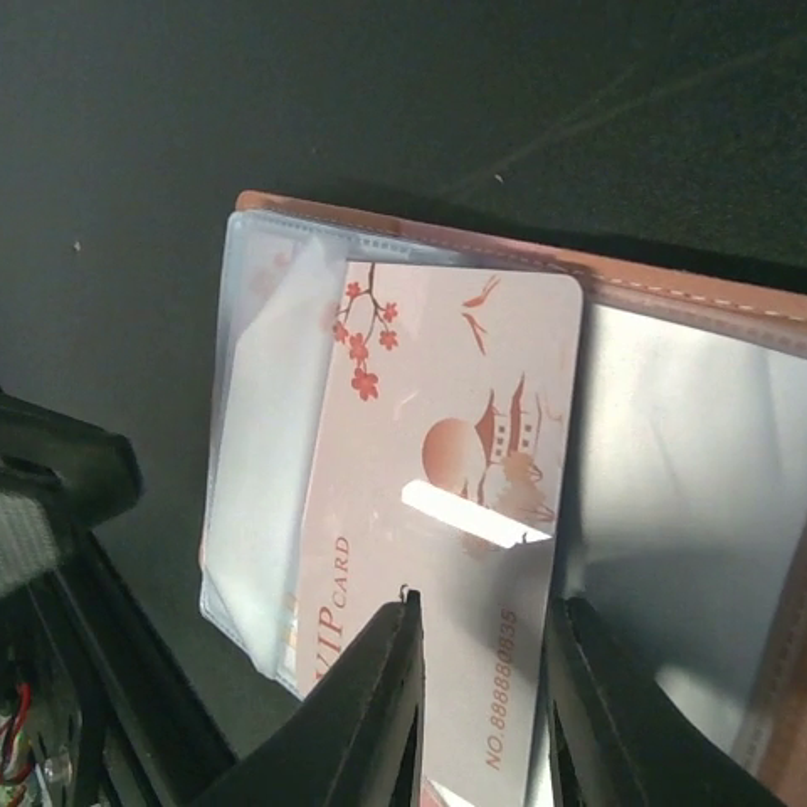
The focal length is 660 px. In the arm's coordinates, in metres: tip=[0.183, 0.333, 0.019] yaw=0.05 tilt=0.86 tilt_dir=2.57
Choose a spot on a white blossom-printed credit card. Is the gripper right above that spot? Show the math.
White blossom-printed credit card: at (443, 436)
Spot straight below the gripper: (506, 627)
Error right in the picture ~ -0.012 m
Error up in the picture ~ 0.029 m
Picture right, in the arm's axes = (cos(yaw), sin(yaw)) = (cos(0.05), sin(0.05)) = (0.999, 0.050)
Picture up, in the arm's axes = (-sin(yaw), cos(yaw)) = (-0.050, 0.999)
Move = error right * picture right + error up * picture up = -0.012 * (0.999, 0.050) + 0.029 * (-0.050, 0.999) = (-0.013, 0.028) m
New position = tip + move = (0.183, 0.333) + (-0.013, 0.028) = (0.170, 0.361) m
Distance to move = sqrt((-0.013)**2 + 0.028**2) = 0.031 m
Lined up (within 0.02 m)? 0.031 >= 0.02, so no
